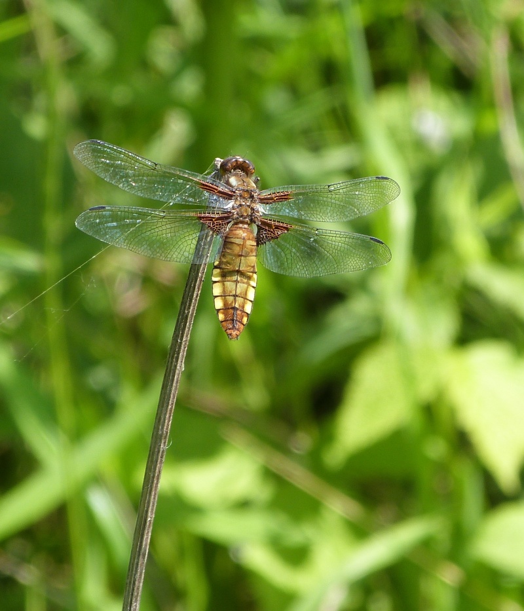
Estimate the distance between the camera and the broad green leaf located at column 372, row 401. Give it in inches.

12.8 inches

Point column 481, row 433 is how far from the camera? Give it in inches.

12.3 inches

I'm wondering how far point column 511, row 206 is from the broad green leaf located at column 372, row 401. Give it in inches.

3.8 inches

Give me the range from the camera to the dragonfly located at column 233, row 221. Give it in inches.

9.3 inches

